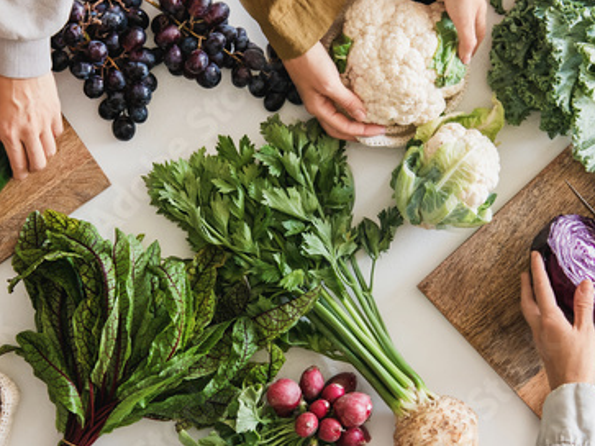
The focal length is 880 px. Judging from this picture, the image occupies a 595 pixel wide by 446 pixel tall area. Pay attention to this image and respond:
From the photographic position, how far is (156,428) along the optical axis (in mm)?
2286

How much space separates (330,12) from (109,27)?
58 cm

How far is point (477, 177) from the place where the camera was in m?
2.11

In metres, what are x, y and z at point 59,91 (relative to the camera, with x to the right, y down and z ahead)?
(-0.62, -0.34, 2.27)

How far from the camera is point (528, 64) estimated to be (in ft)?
7.06

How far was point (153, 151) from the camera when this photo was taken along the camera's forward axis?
2288mm

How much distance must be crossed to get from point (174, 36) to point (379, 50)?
20.1 inches

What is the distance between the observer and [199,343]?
6.93ft

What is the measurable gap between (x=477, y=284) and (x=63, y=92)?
118cm

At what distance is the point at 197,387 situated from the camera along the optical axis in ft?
7.11

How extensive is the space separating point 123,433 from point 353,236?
0.78 meters

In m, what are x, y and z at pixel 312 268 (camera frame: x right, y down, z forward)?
(0.04, 0.11, 2.17)

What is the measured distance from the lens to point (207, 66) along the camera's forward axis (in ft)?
7.20

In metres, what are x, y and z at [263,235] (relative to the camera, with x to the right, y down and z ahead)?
(-0.08, 0.03, 2.12)

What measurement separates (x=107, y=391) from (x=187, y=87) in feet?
2.61

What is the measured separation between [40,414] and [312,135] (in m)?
1.01

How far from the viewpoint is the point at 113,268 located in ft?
6.91

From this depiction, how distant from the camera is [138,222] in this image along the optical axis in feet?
7.53
